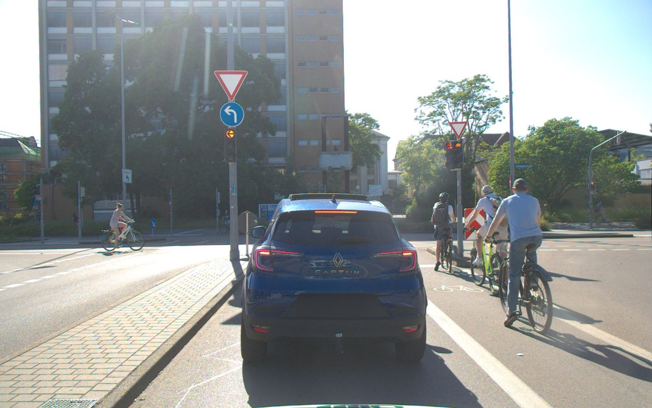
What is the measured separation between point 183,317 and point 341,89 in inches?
2955

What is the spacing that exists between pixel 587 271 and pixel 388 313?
909 cm

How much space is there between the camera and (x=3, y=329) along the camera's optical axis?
679 centimetres

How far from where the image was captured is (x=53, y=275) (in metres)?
12.7

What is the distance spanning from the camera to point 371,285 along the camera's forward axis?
4840 millimetres

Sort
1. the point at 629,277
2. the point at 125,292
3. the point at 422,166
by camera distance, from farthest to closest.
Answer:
1. the point at 422,166
2. the point at 629,277
3. the point at 125,292

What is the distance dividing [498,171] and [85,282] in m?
40.7

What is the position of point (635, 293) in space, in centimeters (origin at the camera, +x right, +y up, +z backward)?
(528, -153, -952)

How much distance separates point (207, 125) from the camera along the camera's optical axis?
50.2 metres

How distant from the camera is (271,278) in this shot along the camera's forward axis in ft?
16.0

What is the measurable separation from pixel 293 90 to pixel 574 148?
4615cm

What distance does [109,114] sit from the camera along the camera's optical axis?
49.1 meters

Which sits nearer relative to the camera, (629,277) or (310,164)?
(629,277)

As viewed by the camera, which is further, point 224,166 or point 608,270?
point 224,166

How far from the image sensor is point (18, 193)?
7342cm

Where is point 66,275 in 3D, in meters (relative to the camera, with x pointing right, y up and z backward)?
(-6.11, -1.65, -12.64)

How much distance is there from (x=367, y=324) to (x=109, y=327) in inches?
126

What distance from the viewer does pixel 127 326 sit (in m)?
6.29

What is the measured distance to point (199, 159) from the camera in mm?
52612

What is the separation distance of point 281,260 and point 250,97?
50560mm

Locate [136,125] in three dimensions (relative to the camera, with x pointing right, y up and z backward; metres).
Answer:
(-17.92, 6.58, -50.36)

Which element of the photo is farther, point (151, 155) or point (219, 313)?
point (151, 155)

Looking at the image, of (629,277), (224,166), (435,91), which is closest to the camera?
(629,277)
